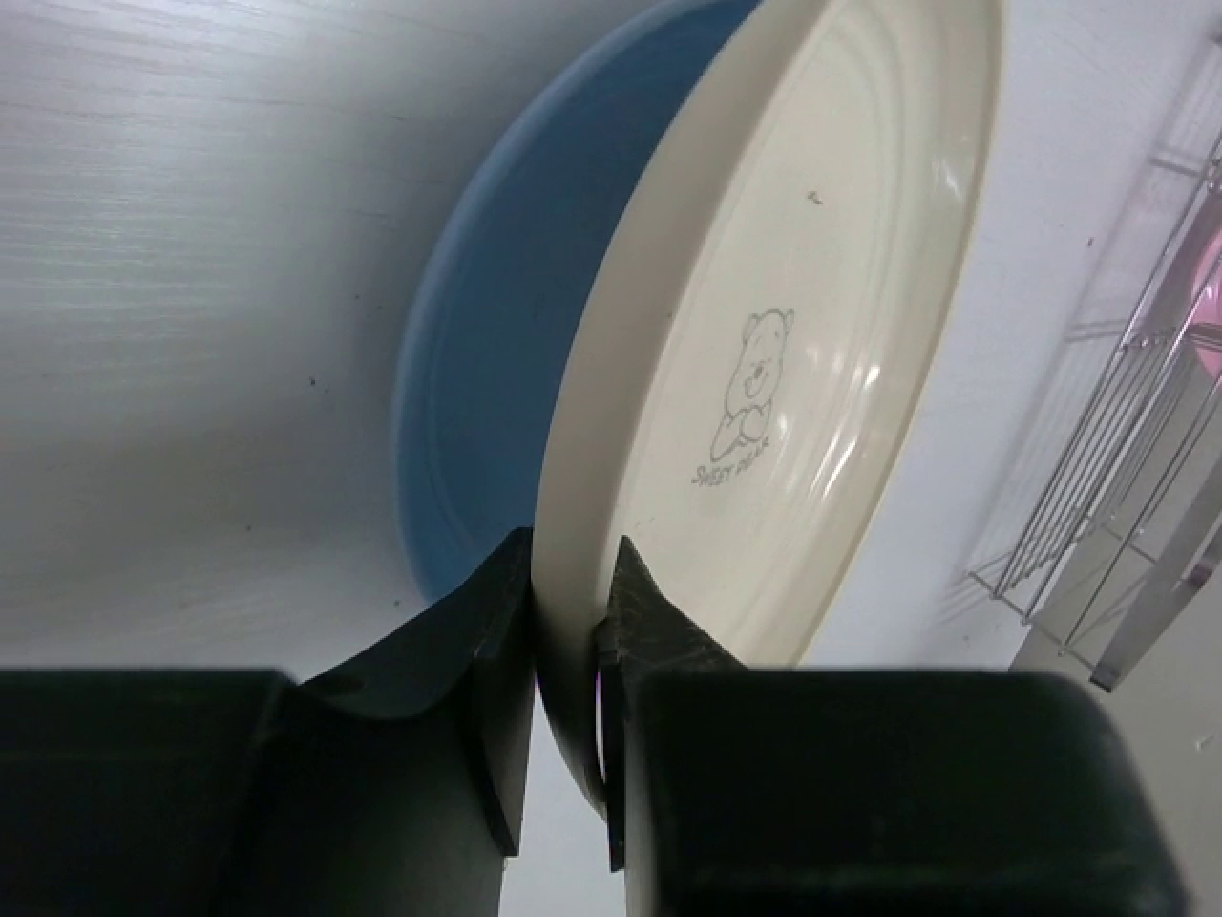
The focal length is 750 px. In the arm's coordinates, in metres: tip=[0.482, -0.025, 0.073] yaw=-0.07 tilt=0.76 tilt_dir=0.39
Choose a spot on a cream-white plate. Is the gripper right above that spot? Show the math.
Cream-white plate: at (802, 344)
Where the gripper would land: (429, 440)
Error right in the image ≈ 0.096 m
Error up in the image ≈ 0.011 m
Image right, in the arm's axes = (cos(yaw), sin(yaw)) = (cos(-0.07), sin(-0.07)) = (0.998, -0.070)
Image up, in the arm's axes = (-sin(yaw), cos(yaw)) = (0.070, 0.998)
Move = error right · image right + error up · image up = 0.096 · (0.998, -0.070) + 0.011 · (0.070, 0.998) = (0.097, 0.004) m
New position = tip + move = (0.482, -0.025) + (0.097, 0.004) = (0.579, -0.021) m
Distance to move = √(0.097² + 0.004²) = 0.097 m
Lined up (within 0.02 m)? 0.097 ≥ 0.02, so no
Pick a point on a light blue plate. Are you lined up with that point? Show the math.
Light blue plate: at (497, 363)
Where the gripper would land: (429, 440)
Error right in the image ≈ 0.021 m
Error up in the image ≈ 0.016 m
Image right, in the arm's axes = (cos(yaw), sin(yaw)) = (cos(-0.07), sin(-0.07)) = (0.998, -0.070)
Image up, in the arm's axes = (-sin(yaw), cos(yaw)) = (0.070, 0.998)
Move = error right · image right + error up · image up = 0.021 · (0.998, -0.070) + 0.016 · (0.070, 0.998) = (0.022, 0.014) m
New position = tip + move = (0.482, -0.025) + (0.022, 0.014) = (0.504, -0.011) m
Distance to move = √(0.022² + 0.014²) = 0.026 m
Lined up (within 0.02 m)? 0.026 ≥ 0.02, so no
